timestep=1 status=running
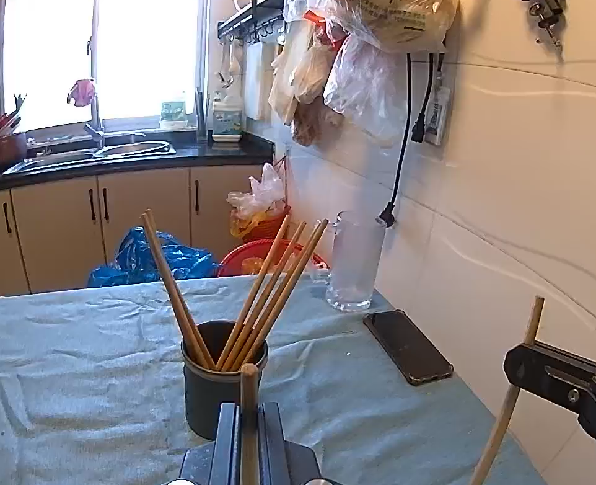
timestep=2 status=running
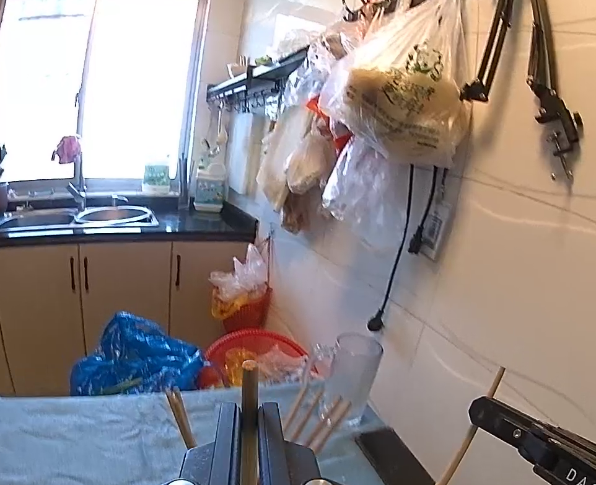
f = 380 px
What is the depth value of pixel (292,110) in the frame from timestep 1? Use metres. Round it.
It's 1.12 m away.
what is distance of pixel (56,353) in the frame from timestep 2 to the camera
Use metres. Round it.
Estimated at 1.29 m.
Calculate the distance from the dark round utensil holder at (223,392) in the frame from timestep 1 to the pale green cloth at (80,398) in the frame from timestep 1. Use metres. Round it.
My estimate is 0.19 m.
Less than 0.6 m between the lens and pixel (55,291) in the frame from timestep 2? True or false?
False.
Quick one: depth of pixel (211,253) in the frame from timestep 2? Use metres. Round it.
Maybe 1.51 m.
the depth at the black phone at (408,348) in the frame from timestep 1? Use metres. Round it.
That's 0.53 m.
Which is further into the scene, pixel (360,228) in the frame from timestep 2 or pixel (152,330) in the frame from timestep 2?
Pixel (152,330) in the frame from timestep 2 is the more distant one.
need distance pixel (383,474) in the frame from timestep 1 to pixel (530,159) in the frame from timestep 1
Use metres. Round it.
I get 0.50 m.
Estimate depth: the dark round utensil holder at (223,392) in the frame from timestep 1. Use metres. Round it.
0.32 m, roughly.
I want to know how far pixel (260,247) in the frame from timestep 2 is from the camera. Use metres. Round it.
Roughly 1.51 m.
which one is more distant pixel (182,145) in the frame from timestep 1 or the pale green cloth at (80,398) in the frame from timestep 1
Pixel (182,145) in the frame from timestep 1 sits farther back.
